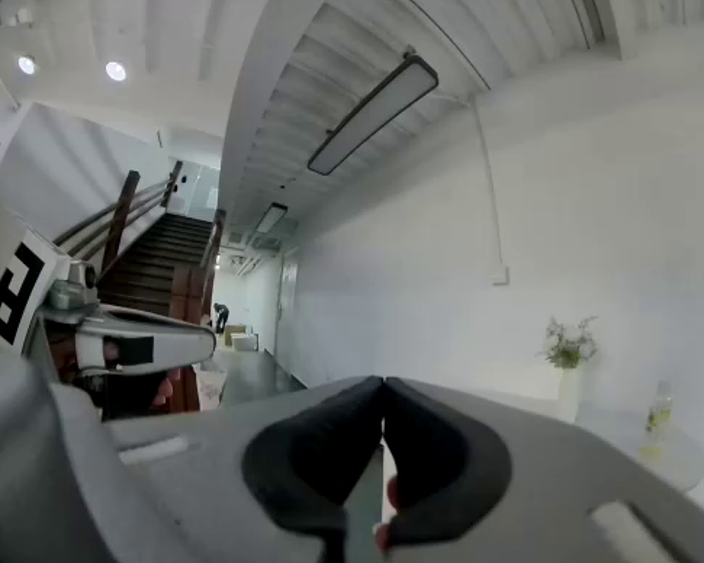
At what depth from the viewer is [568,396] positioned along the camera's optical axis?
17.32 inches

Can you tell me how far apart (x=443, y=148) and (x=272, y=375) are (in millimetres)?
3996

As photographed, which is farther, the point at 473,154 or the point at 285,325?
the point at 285,325

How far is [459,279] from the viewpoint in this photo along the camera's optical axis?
1121 millimetres

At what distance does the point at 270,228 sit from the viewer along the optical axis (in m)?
3.313

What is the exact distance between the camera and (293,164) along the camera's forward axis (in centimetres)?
218.1

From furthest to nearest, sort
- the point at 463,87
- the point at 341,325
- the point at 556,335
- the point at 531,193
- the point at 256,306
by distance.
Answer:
the point at 256,306 > the point at 341,325 > the point at 463,87 > the point at 531,193 > the point at 556,335

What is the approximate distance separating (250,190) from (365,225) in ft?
6.184

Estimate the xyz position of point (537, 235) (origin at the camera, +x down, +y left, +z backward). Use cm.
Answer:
(-20.5, -83.8, -77.3)

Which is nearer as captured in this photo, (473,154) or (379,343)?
(473,154)

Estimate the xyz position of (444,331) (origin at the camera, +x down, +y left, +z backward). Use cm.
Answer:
(29.3, -52.5, -116.8)

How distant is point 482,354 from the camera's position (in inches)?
37.67

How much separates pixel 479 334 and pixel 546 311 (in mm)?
350

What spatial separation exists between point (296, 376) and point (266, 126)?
311.2 centimetres

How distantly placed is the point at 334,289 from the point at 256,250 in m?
3.305

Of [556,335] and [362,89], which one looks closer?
[556,335]

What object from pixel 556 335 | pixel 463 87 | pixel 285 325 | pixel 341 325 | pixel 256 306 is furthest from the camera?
pixel 256 306

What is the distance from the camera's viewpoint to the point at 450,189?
121.8 centimetres

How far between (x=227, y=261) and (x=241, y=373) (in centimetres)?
346.1

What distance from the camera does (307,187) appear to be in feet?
8.685

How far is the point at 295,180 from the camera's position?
98.39 inches

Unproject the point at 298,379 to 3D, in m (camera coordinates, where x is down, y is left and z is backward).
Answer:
(1.417, 0.799, -3.064)

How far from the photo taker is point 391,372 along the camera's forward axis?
1502 millimetres
